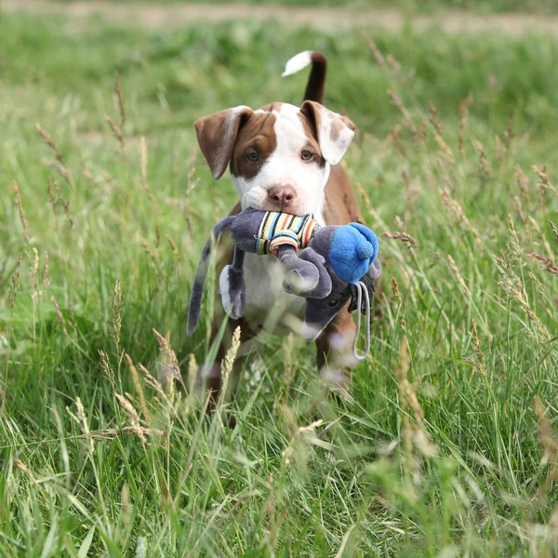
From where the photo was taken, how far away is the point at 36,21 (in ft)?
27.0

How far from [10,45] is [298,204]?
6241mm

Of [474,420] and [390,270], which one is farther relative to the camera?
[390,270]

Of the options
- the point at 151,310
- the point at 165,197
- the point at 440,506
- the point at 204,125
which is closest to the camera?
the point at 440,506

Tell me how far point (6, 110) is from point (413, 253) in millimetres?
3503

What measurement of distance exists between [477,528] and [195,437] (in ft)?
2.04

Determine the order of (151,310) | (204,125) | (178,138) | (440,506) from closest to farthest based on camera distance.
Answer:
(440,506), (204,125), (151,310), (178,138)

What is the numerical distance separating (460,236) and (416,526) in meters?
1.41

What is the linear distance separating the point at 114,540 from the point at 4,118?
3895 mm

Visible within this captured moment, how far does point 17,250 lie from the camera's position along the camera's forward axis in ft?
10.4

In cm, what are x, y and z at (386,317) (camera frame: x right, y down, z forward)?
(35, 13, 252)

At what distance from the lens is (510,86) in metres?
5.15

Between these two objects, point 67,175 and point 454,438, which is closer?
point 454,438

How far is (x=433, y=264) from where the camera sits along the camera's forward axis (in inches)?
98.0

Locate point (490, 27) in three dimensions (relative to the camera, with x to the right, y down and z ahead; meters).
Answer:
(1.75, -2.08, 6.37)

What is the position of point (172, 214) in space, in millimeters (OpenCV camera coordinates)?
(-484, -294, 3508)

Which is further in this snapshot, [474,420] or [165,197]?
[165,197]

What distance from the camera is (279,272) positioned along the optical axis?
2094 mm

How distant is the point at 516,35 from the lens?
5.83 meters

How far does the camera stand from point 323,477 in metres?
1.85

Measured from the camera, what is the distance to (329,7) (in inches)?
348

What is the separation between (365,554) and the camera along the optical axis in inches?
65.3

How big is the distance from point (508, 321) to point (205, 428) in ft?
2.75
